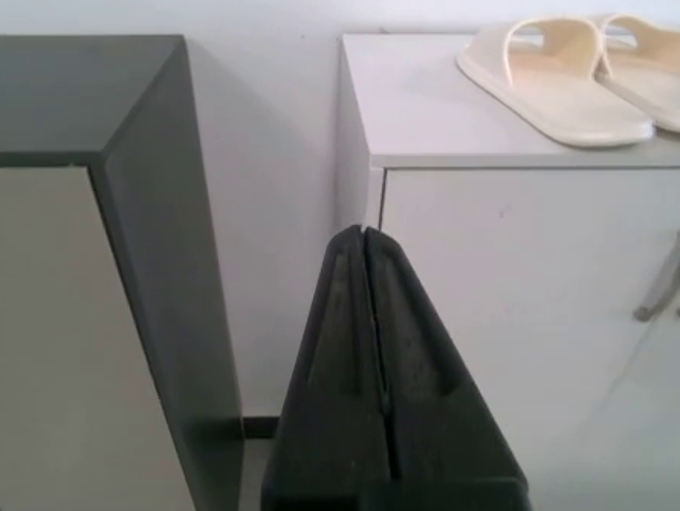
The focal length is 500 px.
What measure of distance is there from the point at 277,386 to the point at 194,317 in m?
0.337

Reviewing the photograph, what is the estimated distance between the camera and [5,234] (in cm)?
36.0

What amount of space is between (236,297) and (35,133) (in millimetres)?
437

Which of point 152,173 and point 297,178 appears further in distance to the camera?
point 297,178

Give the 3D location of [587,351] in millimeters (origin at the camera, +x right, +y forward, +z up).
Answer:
(234, 476, -91)

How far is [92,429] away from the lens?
1.611 feet

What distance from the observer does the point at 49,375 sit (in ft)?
1.460

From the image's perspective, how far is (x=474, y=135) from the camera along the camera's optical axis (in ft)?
1.206

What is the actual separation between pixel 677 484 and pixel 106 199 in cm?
79.0

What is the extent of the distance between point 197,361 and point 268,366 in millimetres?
264

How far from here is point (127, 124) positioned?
391 mm

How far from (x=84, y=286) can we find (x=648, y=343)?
51.0cm

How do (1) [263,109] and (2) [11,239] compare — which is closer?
(2) [11,239]

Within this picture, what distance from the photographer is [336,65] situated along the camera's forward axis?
1.883ft

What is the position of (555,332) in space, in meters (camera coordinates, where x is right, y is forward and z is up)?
(0.195, 0.456, -0.070)

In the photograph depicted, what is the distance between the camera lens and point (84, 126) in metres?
0.366

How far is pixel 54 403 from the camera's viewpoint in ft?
1.532

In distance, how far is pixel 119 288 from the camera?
0.398 meters

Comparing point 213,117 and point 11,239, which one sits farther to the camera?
point 213,117

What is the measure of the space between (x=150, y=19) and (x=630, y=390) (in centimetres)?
64.6

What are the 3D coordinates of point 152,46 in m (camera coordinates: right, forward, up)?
(-0.196, 0.514, 0.217)
